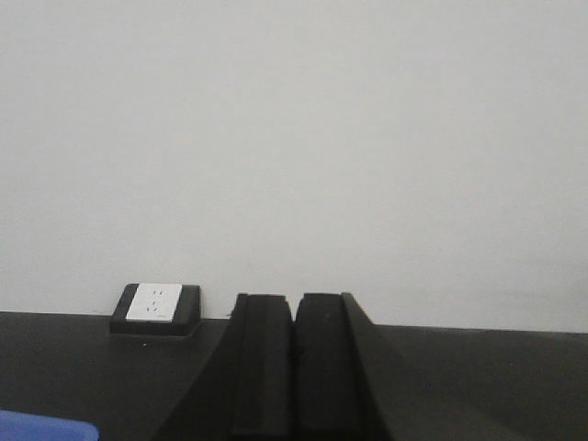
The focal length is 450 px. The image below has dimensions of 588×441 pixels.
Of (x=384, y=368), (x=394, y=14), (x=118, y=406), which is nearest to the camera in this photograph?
(x=384, y=368)

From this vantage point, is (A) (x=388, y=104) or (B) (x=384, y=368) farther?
(A) (x=388, y=104)

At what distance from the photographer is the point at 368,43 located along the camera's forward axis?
0.852 metres

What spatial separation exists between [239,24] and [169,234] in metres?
0.430

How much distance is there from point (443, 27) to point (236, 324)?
868 mm

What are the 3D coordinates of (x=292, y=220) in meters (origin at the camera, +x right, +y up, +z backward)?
(-0.001, -0.029, -0.897)

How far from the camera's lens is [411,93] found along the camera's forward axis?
860 millimetres

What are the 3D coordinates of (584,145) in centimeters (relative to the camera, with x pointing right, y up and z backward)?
(54.4, 11.4, -85.1)

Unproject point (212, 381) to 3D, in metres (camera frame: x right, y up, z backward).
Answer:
(-0.015, -0.033, -0.085)

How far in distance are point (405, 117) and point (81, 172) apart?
644mm

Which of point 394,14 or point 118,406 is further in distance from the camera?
point 394,14

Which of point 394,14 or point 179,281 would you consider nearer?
point 394,14

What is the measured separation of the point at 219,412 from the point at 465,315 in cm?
91.7

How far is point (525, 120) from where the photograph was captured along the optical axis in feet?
2.796

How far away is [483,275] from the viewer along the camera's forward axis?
89.2cm

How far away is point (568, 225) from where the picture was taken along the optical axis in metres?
0.872

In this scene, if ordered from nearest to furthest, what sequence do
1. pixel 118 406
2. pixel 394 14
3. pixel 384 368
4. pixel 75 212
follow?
pixel 384 368 → pixel 118 406 → pixel 394 14 → pixel 75 212

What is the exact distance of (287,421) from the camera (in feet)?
0.248

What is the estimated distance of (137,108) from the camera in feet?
2.912

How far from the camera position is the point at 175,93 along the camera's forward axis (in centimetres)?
88.1

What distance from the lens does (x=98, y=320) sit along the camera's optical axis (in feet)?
2.970

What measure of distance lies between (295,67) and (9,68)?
1.833ft
